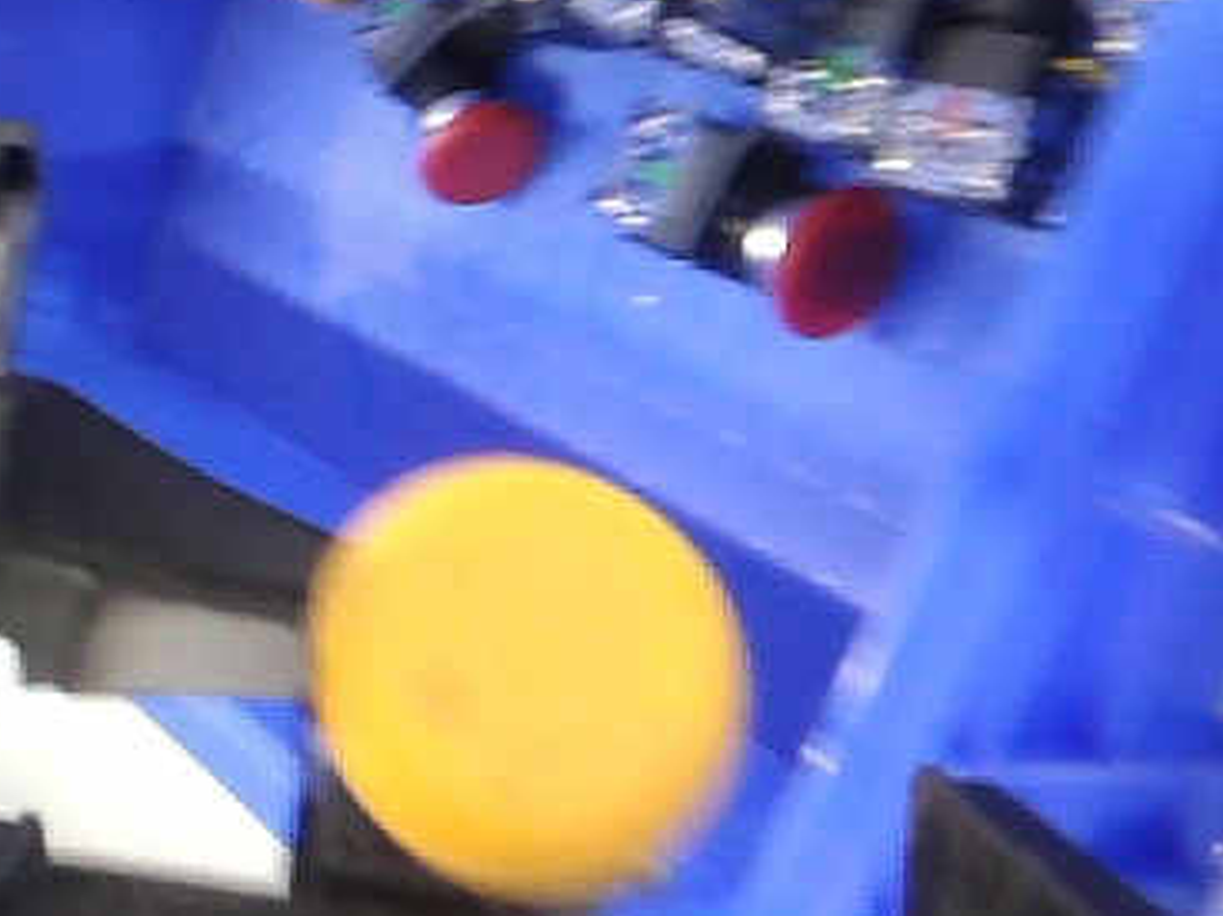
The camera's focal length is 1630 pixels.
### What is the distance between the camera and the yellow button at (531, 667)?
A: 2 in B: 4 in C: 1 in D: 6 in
D: 6 in

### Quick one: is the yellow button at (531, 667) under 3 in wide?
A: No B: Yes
B: Yes

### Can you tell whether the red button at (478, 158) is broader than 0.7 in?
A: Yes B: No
A: Yes

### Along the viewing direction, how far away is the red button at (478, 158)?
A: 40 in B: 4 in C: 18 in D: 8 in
C: 18 in

